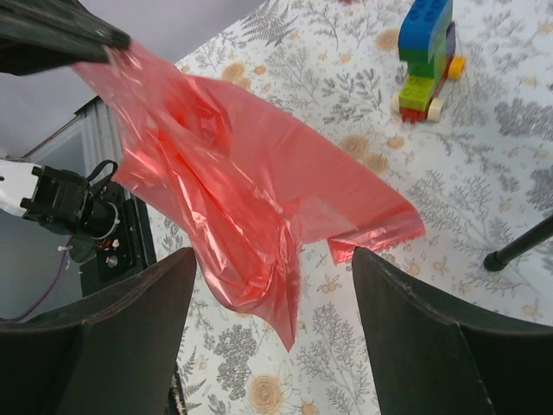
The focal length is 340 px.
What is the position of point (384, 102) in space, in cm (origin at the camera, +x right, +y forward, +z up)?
(14.7, 46.5, 15.0)

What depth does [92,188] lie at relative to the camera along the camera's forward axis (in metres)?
0.622

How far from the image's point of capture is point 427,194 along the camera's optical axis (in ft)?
1.311

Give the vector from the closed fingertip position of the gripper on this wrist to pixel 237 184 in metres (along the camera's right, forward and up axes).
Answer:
(-0.018, 0.019, 0.032)

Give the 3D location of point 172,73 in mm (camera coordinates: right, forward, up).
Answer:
(-47, 153, 62)

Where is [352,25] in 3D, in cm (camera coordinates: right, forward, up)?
(12.1, 53.4, 29.4)

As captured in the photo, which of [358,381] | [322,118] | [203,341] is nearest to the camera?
[358,381]

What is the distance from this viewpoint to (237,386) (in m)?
0.406

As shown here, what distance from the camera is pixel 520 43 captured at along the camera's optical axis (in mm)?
420

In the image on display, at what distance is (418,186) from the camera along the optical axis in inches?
16.02

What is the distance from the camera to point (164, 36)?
0.675 m

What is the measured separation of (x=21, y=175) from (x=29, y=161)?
1.308 ft

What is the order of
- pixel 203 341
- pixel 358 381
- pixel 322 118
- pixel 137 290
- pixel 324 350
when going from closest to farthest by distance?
pixel 137 290 < pixel 358 381 < pixel 324 350 < pixel 203 341 < pixel 322 118

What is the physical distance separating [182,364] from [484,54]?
561mm

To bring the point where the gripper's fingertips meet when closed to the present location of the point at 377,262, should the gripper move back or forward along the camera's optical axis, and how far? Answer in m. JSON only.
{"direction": "back", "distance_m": 0.025}

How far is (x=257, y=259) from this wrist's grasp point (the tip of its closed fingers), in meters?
0.025

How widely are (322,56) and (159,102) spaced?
447 millimetres

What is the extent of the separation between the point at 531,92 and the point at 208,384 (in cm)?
52.4

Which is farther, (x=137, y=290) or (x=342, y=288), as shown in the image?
(x=342, y=288)

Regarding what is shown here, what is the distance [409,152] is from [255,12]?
0.422 metres

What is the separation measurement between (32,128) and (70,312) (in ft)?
2.759

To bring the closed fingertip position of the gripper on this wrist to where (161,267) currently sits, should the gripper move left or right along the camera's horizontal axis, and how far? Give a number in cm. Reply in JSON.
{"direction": "left", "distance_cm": 3.8}

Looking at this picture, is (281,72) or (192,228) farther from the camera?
(281,72)

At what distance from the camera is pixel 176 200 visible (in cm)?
16.6

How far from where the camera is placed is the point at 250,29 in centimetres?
62.3

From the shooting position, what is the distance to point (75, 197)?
1.577 ft

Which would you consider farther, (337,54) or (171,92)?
(337,54)
